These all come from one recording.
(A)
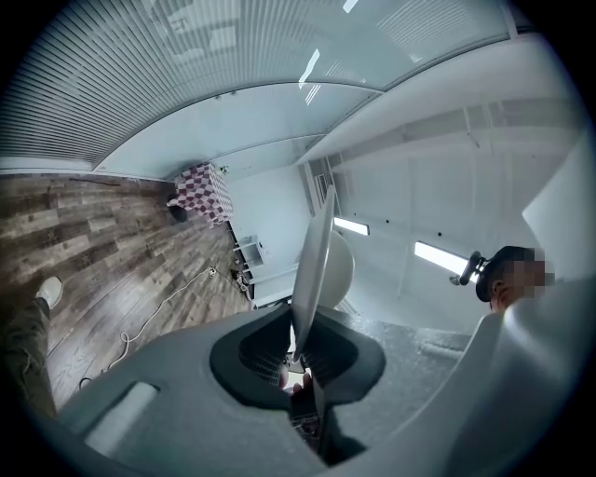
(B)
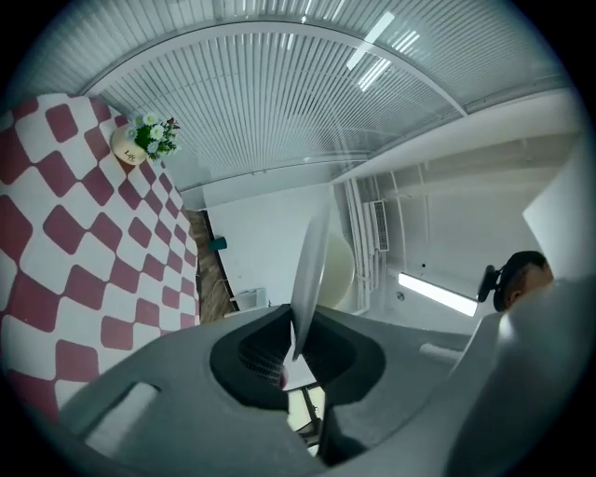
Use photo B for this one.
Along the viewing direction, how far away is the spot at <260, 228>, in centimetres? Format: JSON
{"value_cm": 234}

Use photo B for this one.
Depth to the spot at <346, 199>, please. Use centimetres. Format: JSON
{"value_cm": 261}

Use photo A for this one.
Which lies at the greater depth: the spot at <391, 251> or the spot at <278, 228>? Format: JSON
{"value": "spot at <278, 228>"}

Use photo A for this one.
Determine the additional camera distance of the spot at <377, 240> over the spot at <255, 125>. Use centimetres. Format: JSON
{"value_cm": 176}

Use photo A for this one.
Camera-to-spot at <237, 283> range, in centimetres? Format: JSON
{"value_cm": 305}

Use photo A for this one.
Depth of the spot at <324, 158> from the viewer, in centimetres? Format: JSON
{"value_cm": 341}

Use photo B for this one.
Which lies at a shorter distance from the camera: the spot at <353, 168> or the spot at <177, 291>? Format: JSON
{"value": "spot at <177, 291>"}

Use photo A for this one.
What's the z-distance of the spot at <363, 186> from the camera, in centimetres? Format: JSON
{"value_cm": 277}

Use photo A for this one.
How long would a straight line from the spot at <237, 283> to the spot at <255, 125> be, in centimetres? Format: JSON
{"value_cm": 306}

